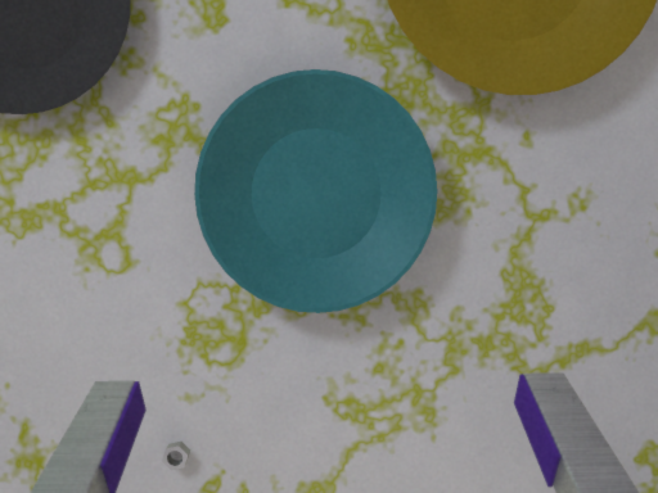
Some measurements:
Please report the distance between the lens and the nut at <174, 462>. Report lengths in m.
The depth is 0.387 m.
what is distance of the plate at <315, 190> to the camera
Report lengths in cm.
37.9 cm or so.
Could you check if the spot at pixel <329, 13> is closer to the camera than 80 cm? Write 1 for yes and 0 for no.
1
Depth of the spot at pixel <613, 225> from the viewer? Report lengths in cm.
Somewhere near 39.1 cm.
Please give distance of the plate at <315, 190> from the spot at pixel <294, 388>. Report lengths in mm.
Around 141 mm.
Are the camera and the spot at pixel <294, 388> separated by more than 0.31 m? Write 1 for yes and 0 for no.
1
